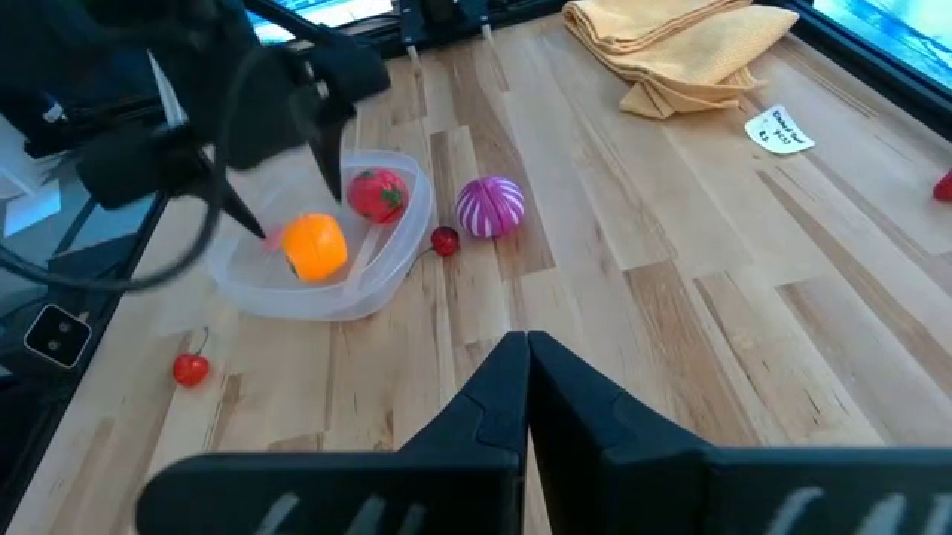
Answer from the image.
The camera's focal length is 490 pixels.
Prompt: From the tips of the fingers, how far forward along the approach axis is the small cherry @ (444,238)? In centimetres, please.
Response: 28.7

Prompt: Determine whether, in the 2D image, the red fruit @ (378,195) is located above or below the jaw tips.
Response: Above.

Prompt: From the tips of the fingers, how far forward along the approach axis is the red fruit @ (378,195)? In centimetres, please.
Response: 31.6

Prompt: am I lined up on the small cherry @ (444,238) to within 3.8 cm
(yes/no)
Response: No.

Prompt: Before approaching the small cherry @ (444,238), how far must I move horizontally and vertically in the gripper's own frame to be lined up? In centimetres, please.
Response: 4.4 left, 6.1 down

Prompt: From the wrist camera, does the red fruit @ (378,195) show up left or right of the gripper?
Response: left

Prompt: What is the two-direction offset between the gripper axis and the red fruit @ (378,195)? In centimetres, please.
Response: 10.2 left, 3.1 down

